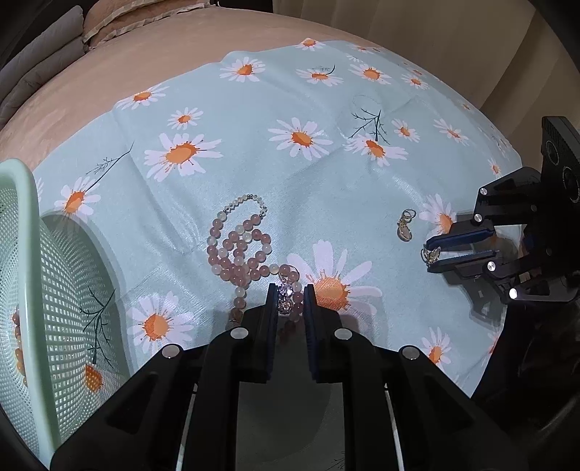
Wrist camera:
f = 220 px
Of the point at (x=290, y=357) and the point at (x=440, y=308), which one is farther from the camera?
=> The point at (x=440, y=308).
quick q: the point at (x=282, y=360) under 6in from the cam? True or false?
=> True.
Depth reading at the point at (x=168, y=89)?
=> 7.7in.
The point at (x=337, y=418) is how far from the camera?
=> 3.6in.
